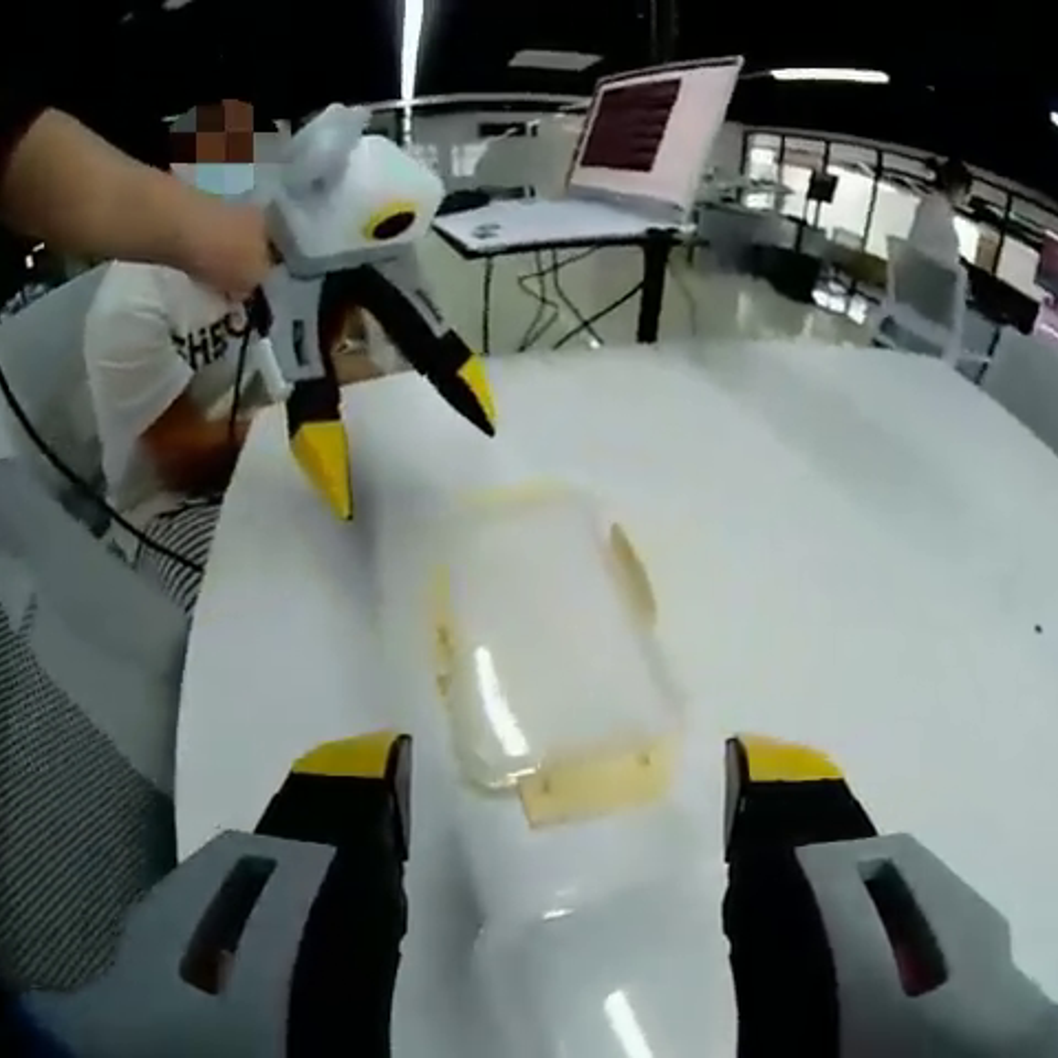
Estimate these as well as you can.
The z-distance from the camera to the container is 23.0 centimeters.
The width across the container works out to 11.6 centimeters.
